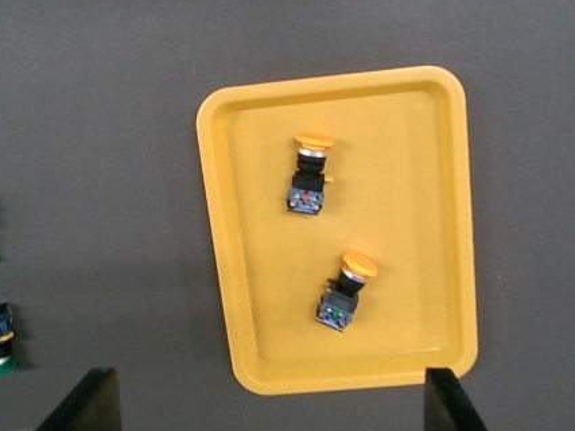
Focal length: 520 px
At what distance from the camera does the point at (342, 158) appear? (in cm) -> 54.6 centimetres
how far away is the point at (236, 53) from the camera in this shot
(in cm) -> 53.2 centimetres
From this vantage point, how far off is the yellow tray at pixel (428, 214)? (in cm) -> 55.3 centimetres
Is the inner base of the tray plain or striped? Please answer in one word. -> Plain
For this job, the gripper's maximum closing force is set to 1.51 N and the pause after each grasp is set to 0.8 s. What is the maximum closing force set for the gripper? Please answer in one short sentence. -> The maximum closing force is set to 1.51 N.
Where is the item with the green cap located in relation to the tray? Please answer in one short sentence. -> The item with the green cap is to the left of the tray, outside it.
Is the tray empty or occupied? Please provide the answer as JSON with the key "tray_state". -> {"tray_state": "occupied"}
which is nearer, the yellow buttons at pixel (309, 173) or the point at (7, 344) -> the yellow buttons at pixel (309, 173)
